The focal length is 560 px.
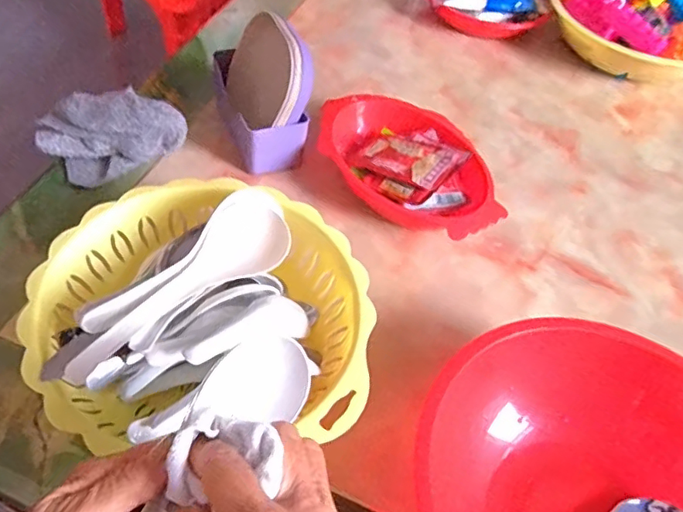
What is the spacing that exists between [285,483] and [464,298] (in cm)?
32.1

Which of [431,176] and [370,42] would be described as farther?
[370,42]

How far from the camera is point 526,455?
43.1 centimetres

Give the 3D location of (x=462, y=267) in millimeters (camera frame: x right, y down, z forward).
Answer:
(116, 12, 554)

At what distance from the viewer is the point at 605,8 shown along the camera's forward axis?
2.464ft

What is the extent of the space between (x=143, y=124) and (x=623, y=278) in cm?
49.6

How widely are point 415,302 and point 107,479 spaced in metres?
0.326

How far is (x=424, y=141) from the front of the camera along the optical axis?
1.990 ft

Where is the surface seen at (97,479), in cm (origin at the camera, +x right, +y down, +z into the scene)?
(-11.5, 10.5, 25.3)

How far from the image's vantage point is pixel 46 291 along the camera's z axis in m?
0.397

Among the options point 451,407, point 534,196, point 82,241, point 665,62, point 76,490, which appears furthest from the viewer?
point 665,62

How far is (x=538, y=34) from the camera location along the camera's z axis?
2.748ft

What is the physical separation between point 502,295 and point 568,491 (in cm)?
17.7

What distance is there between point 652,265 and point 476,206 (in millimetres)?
194

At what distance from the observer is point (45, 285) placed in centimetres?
39.8

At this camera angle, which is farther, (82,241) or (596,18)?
(596,18)

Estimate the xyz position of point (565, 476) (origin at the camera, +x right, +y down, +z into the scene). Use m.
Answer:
(0.165, 0.164, 0.428)

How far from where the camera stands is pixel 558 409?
431mm

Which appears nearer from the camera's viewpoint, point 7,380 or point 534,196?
point 7,380

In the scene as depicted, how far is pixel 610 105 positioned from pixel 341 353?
55.6 cm

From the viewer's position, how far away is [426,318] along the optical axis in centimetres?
51.0

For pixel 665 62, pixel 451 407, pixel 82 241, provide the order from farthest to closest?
1. pixel 665 62
2. pixel 82 241
3. pixel 451 407

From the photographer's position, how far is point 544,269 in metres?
0.564
